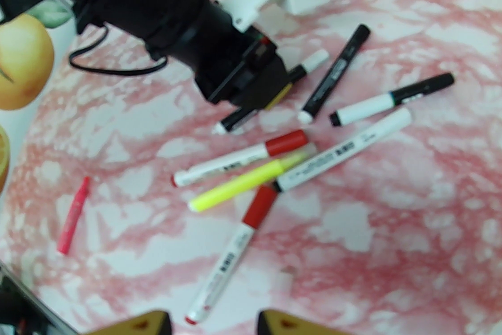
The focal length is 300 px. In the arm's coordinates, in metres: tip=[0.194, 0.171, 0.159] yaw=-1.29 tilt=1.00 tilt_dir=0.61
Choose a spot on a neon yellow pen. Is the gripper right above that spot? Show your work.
Neon yellow pen: at (266, 172)
Where the gripper would land: (304, 312)
Error right in the image: about -0.020 m
Error up in the image: about 0.124 m
Image right, in the arm's axes = (cos(yaw), sin(yaw)) = (cos(-1.29), sin(-1.29)) = (0.277, -0.961)
Image up, in the arm's axes = (-sin(yaw), cos(yaw)) = (0.961, 0.277)
Move = error right * image right + error up * image up = -0.020 * (0.277, -0.961) + 0.124 * (0.961, 0.277) = (0.114, 0.054) m
Target = tip + move = (0.194, 0.171) + (0.114, 0.054) = (0.308, 0.225) m
Length of the move = sqrt(0.114^2 + 0.054^2) = 0.126 m
Lined up (within 0.02 m)? 0.126 >= 0.02, so no
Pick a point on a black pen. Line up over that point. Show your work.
Black pen: at (326, 87)
Where the gripper would land: (304, 312)
Error right in the image: about 0.052 m
Error up in the image: about 0.198 m
Image right, in the arm's axes = (cos(yaw), sin(yaw)) = (cos(-1.29), sin(-1.29)) = (0.277, -0.961)
Image up, in the arm's axes = (-sin(yaw), cos(yaw)) = (0.961, 0.277)
Move = error right * image right + error up * image up = 0.052 * (0.277, -0.961) + 0.198 * (0.961, 0.277) = (0.205, 0.005) m
Target = tip + move = (0.194, 0.171) + (0.205, 0.005) = (0.399, 0.176) m
Length of the move = sqrt(0.205^2 + 0.005^2) = 0.205 m
Lined up before the move (within 0.02 m)? 0.205 >= 0.02, so no
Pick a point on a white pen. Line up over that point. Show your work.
White pen: at (399, 118)
Where the gripper would land: (304, 312)
Error right in the image: about 0.112 m
Error up in the image: about 0.147 m
Image right, in the arm's axes = (cos(yaw), sin(yaw)) = (cos(-1.29), sin(-1.29)) = (0.277, -0.961)
Image up, in the arm's axes = (-sin(yaw), cos(yaw)) = (0.961, 0.277)
Move = error right * image right + error up * image up = 0.112 * (0.277, -0.961) + 0.147 * (0.961, 0.277) = (0.172, -0.067) m
Target = tip + move = (0.194, 0.171) + (0.172, -0.067) = (0.366, 0.104) m
Length of the move = sqrt(0.172^2 + (-0.067)^2) = 0.185 m
Lined up before the move (within 0.02 m)? 0.185 >= 0.02, so no
